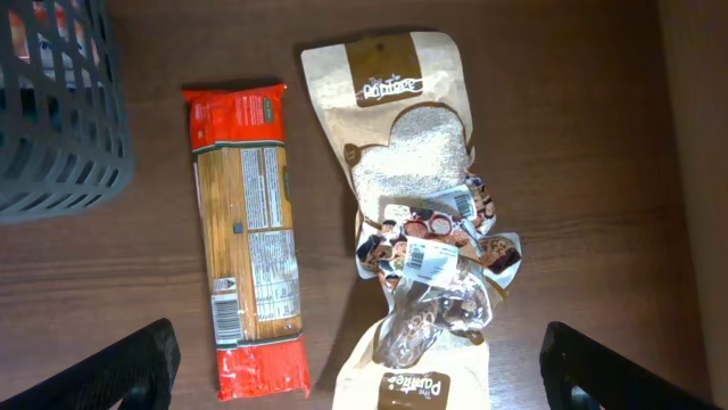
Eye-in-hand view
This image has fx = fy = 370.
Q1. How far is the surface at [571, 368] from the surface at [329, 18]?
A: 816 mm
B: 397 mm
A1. B

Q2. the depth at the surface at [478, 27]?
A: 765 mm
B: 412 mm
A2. B

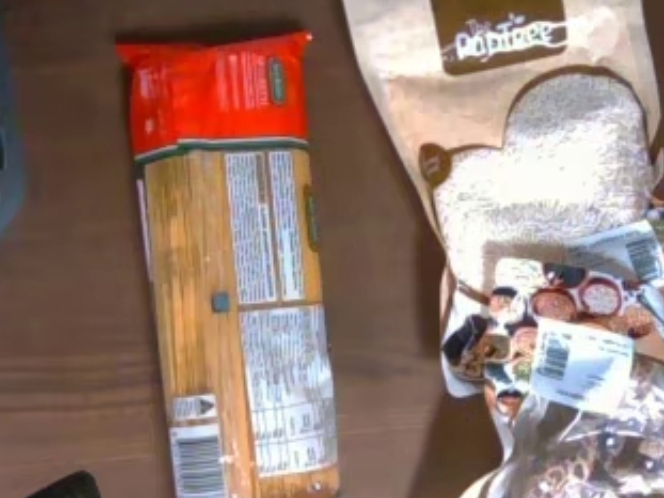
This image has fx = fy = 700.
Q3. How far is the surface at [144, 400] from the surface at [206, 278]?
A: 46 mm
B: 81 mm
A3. B

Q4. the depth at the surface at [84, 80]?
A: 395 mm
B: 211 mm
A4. A

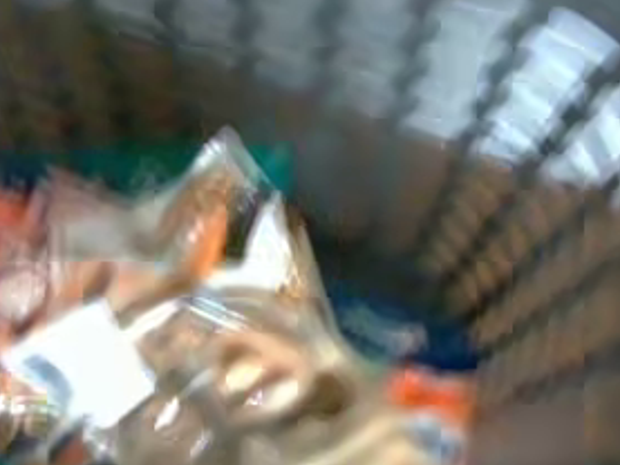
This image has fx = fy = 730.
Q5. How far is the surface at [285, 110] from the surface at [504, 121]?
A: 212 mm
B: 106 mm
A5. B

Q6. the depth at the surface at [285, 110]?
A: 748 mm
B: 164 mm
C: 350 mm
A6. C

